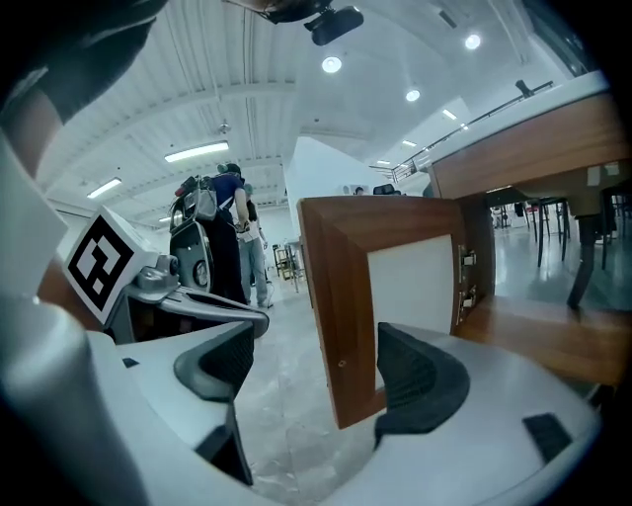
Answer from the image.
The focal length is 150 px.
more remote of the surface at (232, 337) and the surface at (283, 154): the surface at (283, 154)
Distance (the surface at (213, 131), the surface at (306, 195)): 7.2 ft
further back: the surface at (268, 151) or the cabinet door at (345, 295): the surface at (268, 151)
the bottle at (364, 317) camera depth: not in view
